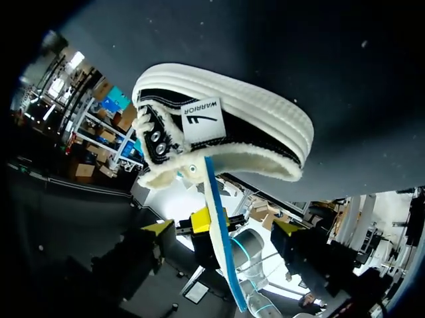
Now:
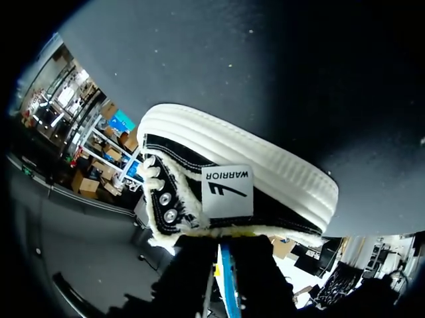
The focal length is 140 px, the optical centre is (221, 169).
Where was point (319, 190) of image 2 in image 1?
[287, 115]
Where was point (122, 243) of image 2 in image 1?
[120, 225]
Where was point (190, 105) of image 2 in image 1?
[175, 61]
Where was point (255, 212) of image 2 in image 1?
[227, 133]
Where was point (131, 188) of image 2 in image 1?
[126, 169]
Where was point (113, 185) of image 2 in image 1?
[109, 167]
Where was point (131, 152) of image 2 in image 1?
[125, 132]
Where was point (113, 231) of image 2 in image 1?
[112, 214]
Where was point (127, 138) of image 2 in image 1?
[120, 118]
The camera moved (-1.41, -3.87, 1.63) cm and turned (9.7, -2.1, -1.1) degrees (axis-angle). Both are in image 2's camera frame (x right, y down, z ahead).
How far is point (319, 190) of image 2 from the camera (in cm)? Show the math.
In image 1: (287, 115)
Lens distortion: too large to triangulate
Depth by eye ≈ 8.0 cm
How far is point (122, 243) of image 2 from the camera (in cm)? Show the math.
In image 1: (120, 225)
Lens distortion: too large to triangulate
Depth by eye ≈ 264.3 cm
